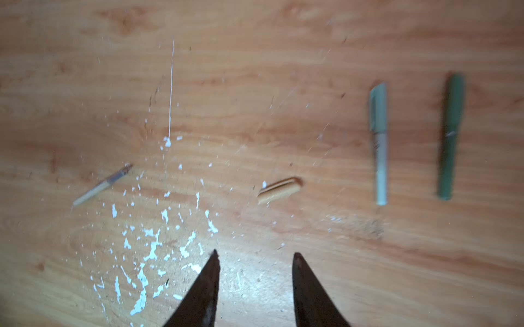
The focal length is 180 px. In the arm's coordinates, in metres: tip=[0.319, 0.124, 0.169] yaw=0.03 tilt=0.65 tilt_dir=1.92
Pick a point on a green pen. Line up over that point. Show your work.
Green pen: at (455, 82)
Going straight down, the gripper lands at: (281, 216)
Offset right in the image ≈ 0.207 m
Offset up in the image ≈ 0.149 m
Image right, in the arm's axes = (cos(yaw), sin(yaw)) = (cos(0.03), sin(0.03)) = (1.000, 0.030)
Image up, in the arm's axes = (-sin(yaw), cos(yaw)) = (-0.030, 1.000)
Move = offset right * image right + offset up * image up = 0.207 * (1.000, 0.030) + 0.149 * (-0.030, 1.000) = (0.203, 0.155) m
Goal = tip + move = (0.319, 0.124) + (0.203, 0.155) = (0.522, 0.279) m
Distance to move = sqrt(0.203^2 + 0.155^2) = 0.255 m
Lined up before the move (within 0.02 m)? 0.255 >= 0.02, so no
